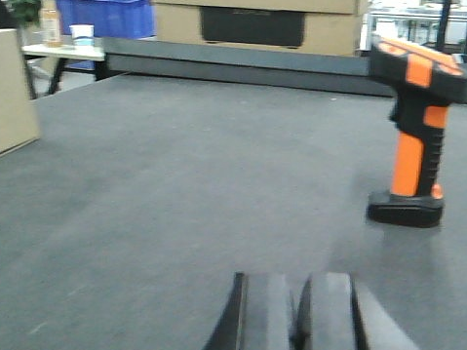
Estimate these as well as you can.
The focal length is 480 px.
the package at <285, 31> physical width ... 9 centimetres
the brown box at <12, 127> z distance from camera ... 66 centimetres
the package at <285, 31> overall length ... 47 centimetres
